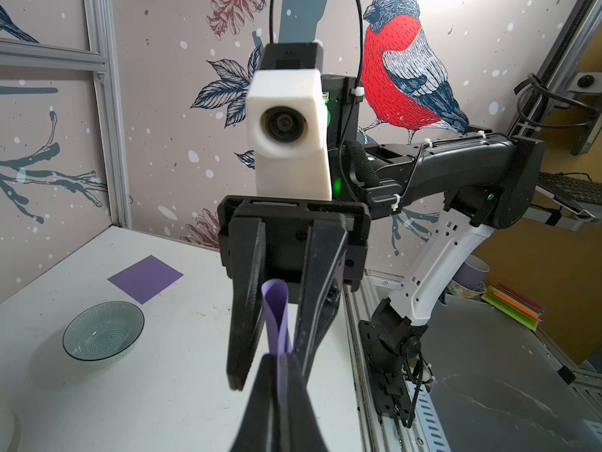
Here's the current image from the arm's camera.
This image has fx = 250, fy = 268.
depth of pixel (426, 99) about 24.7 in
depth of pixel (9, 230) about 19.1 in
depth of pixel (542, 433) about 20.7 in
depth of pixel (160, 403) about 15.5 in
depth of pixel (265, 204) about 6.9 in
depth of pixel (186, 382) about 17.0 in
